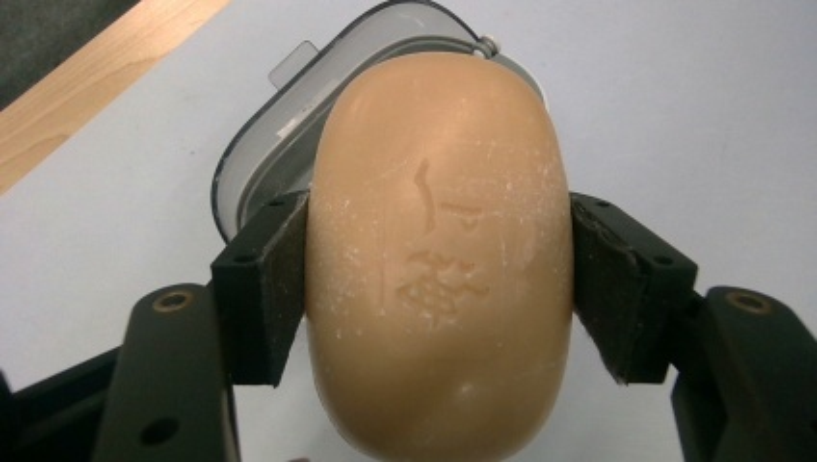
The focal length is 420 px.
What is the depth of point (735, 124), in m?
0.206
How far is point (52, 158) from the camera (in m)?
0.210
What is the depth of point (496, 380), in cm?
7.5
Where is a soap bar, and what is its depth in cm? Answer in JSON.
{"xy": [440, 245], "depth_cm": 7.3}
